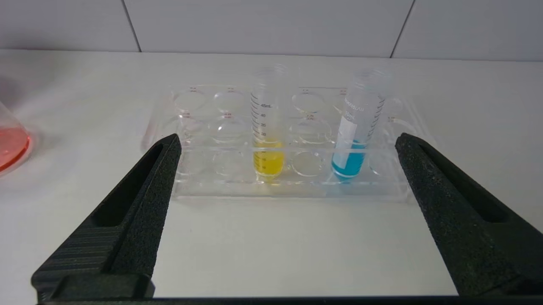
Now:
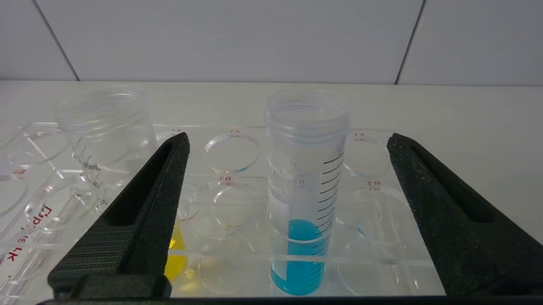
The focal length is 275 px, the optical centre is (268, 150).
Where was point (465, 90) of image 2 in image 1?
[440, 63]
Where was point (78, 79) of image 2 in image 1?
[140, 51]
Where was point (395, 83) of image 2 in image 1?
[390, 56]
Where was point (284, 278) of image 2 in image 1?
[342, 167]
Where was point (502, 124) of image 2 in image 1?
[463, 87]
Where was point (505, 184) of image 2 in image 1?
[460, 126]
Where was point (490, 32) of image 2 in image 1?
[459, 21]
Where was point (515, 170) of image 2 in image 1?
[468, 117]
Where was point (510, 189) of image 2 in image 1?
[463, 129]
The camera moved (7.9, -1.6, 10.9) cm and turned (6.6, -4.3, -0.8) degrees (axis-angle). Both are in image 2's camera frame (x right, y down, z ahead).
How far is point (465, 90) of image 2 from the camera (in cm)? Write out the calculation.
Match in image 1: (440, 63)
Lens distortion: small
Corrected for the turn = (440, 63) rotated by (-6.6, 4.3, 0.8) degrees = (466, 96)
Shift in y = 96 - 90 = 6 px, too small to triangulate
Depth ~ 32.2 cm
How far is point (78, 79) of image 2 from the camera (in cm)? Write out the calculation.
Match in image 1: (140, 51)
Lens distortion: small
Corrected for the turn = (140, 51) rotated by (-6.6, 4.3, 0.8) degrees = (169, 86)
Shift in x = 169 - 78 = 91 px
Pixels from centre = 169 - 268 = -99 px
Depth = (focal length * move right - pixels from centre * move ahead) / shift = (275 * 7.9 - (-99) * 10.9) / 91 = (2172.5 - (-1079.1)) / 91 = 3251.6 / 91 = 35.7 cm
